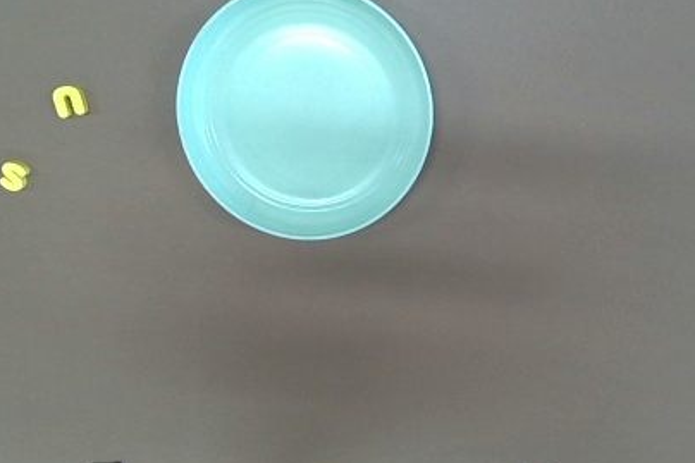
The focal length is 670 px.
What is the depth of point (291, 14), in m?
0.510
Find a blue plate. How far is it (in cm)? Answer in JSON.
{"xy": [305, 100], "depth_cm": 53.1}
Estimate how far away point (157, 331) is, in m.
0.603
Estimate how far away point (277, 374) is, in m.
0.611
